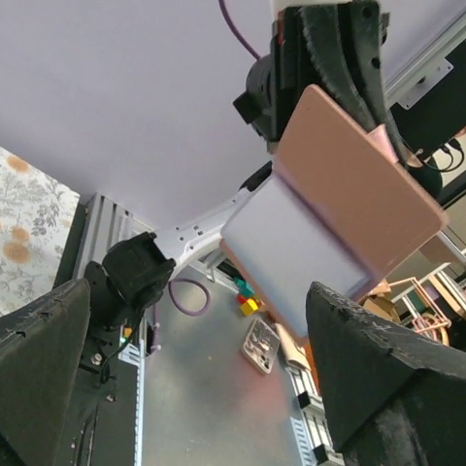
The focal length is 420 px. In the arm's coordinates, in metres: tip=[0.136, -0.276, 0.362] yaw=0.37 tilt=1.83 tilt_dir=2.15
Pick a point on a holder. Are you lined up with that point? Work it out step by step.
Holder: pixel (341, 198)
Going straight down, the gripper lands: below the image
Offset right in the image ≈ 0.055 m
Offset up in the image ≈ 0.071 m
Image right, in the arm's axes = (cos(yaw), sin(yaw)) = (cos(0.37), sin(0.37)) = (0.932, 0.362)
Image up, in the arm's axes = (-sin(yaw), cos(yaw)) = (-0.362, 0.932)
Move = offset right · image right + offset up · image up = 0.055 · (0.932, 0.362) + 0.071 · (-0.362, 0.932) = (0.026, 0.086) m
Goal = tip + move = (0.136, -0.276) + (0.026, 0.086) = (0.162, -0.190) m
Length of the move = √(0.026² + 0.086²) = 0.090 m
Lined up (within 0.02 m)? 0.090 ≥ 0.02, so no
